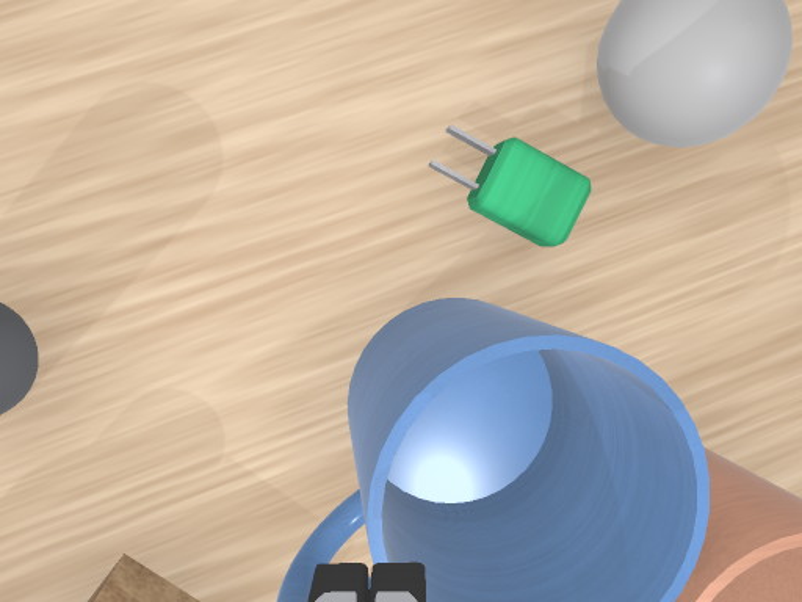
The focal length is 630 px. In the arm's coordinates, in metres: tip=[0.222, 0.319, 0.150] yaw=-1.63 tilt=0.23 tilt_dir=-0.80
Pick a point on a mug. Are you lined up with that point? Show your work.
Mug: pixel (516, 464)
Where the gripper would land: (346, 420)
Offset right in the picture: about 0.060 m
Offset up in the picture: about -0.018 m
Picture right, in the arm's axes = (cos(yaw), sin(yaw)) = (cos(-1.63), sin(-1.63)) = (-0.059, -0.998)
Picture up, in the arm's axes = (-sin(yaw), cos(yaw)) = (0.998, -0.059)
Move = offset right * picture right + offset up * picture up = 0.060 * (-0.059, -0.998) + (-0.018) * (0.998, -0.059) = (-0.022, -0.059) m
New position = tip + move = (0.222, 0.319) + (-0.022, -0.059) = (0.200, 0.260) m
Distance to move = sqrt((-0.022)^2 + (-0.059)^2) = 0.063 m
Lined up (within 0.02 m)? 0.063 >= 0.02, so no
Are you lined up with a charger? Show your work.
Charger: pixel (523, 190)
Where the gripper would land: (346, 420)
Offset right in the picture: about 0.059 m
Offset up in the picture: about 0.078 m
Picture right, in the arm's axes = (cos(yaw), sin(yaw)) = (cos(-1.63), sin(-1.63)) = (-0.059, -0.998)
Picture up, in the arm's axes = (-sin(yaw), cos(yaw)) = (0.998, -0.059)
Move = offset right * picture right + offset up * picture up = 0.059 * (-0.059, -0.998) + 0.078 * (0.998, -0.059) = (0.074, -0.063) m
New position = tip + move = (0.222, 0.319) + (0.074, -0.063) = (0.296, 0.256) m
Distance to move = sqrt(0.074^2 + (-0.063)^2) = 0.097 m
Lined up (within 0.02 m)? 0.097 >= 0.02, so no
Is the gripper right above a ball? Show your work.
Ball: pixel (693, 66)
Where the gripper would land: (346, 420)
Offset right in the picture: about 0.097 m
Offset up in the picture: about 0.108 m
Picture right, in the arm's axes = (cos(yaw), sin(yaw)) = (cos(-1.63), sin(-1.63)) = (-0.059, -0.998)
Picture up, in the arm's axes = (-sin(yaw), cos(yaw)) = (0.998, -0.059)
Move = offset right * picture right + offset up * picture up = 0.097 * (-0.059, -0.998) + 0.108 * (0.998, -0.059) = (0.102, -0.103) m
New position = tip + move = (0.222, 0.319) + (0.102, -0.103) = (0.324, 0.216) m
Distance to move = sqrt(0.102^2 + (-0.103)^2) = 0.145 m
Lined up (within 0.02 m)? 0.145 >= 0.02, so no
